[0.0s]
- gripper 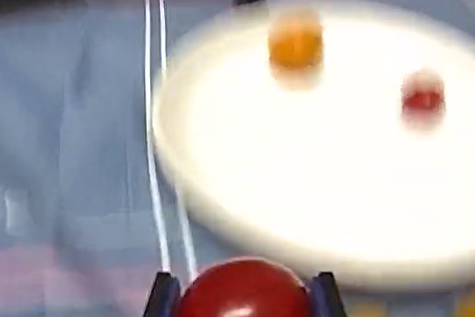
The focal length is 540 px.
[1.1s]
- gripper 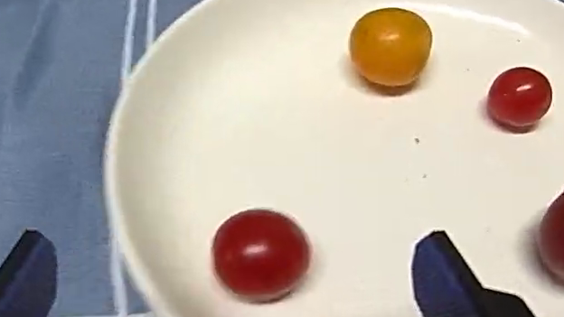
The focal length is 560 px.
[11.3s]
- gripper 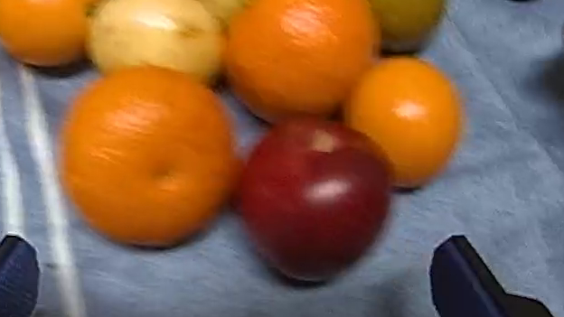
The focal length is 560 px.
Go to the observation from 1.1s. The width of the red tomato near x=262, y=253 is 0.032m.
